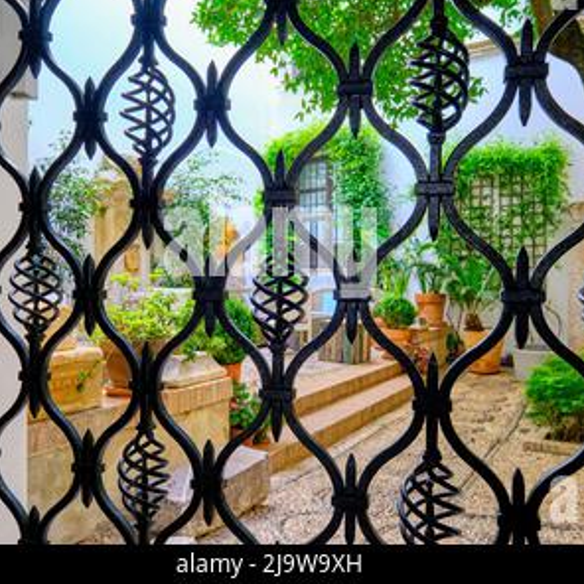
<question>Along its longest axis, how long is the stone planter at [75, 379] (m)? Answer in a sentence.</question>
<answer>At full length, the stone planter at [75, 379] measures close to 0.48 m.</answer>
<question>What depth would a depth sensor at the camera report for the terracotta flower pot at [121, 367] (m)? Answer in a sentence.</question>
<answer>From the lens, the terracotta flower pot at [121, 367] is about 3.65 m away.</answer>
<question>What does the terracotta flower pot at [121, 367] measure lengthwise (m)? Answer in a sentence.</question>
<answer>From one end to the other, the terracotta flower pot at [121, 367] is roughly 0.36 m.</answer>
